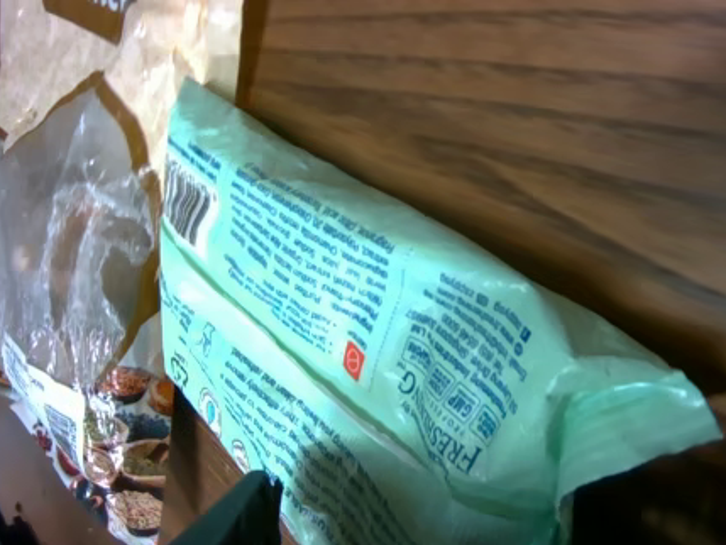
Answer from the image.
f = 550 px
How far are the pincers' tips from the green packet (cm)?
2.3 centimetres
How far are the pincers' tips from the white barcode label at pixel x=190, y=193 (cm)?
8.4 centimetres
